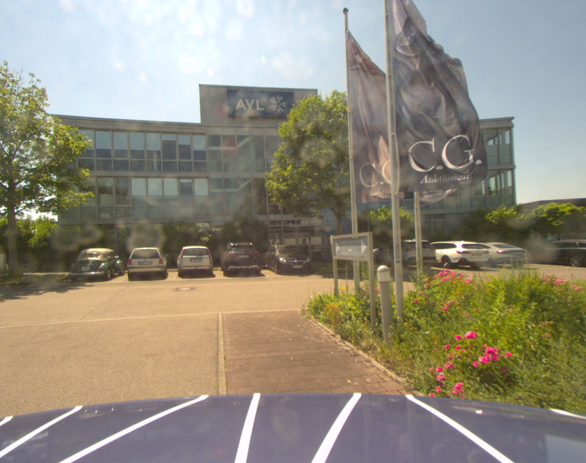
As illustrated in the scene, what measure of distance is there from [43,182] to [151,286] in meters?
7.94

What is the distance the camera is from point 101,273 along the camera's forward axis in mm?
11983

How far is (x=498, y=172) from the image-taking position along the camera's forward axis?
29527 millimetres

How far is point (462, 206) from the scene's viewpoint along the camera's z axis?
92.5 feet

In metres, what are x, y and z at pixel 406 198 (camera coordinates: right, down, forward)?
(1.71, -0.50, 4.92)

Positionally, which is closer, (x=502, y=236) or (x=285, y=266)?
(x=285, y=266)

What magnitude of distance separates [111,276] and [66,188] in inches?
184

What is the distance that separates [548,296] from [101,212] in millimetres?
24259

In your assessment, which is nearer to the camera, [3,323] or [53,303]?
[3,323]

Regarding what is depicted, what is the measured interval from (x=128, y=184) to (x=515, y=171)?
107ft

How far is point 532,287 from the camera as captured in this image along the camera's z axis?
6.76 m

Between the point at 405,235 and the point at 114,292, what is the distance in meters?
19.4

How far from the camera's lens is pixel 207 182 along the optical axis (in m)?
23.9

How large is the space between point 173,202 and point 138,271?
37.6 ft

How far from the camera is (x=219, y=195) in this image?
25.6m

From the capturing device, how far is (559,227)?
92.9 feet

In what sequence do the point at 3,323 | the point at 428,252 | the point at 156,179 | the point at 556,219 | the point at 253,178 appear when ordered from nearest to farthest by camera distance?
the point at 3,323
the point at 428,252
the point at 156,179
the point at 253,178
the point at 556,219

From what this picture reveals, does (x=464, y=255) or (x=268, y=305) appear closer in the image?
(x=268, y=305)

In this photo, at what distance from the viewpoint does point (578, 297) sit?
6653mm

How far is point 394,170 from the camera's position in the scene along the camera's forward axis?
5.05m

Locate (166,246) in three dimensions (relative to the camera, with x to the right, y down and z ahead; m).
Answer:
(-8.44, 1.00, 18.54)

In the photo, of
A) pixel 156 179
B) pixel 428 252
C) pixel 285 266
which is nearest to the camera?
pixel 285 266

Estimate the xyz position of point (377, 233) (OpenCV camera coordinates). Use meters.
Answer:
(5.90, 0.19, 22.52)
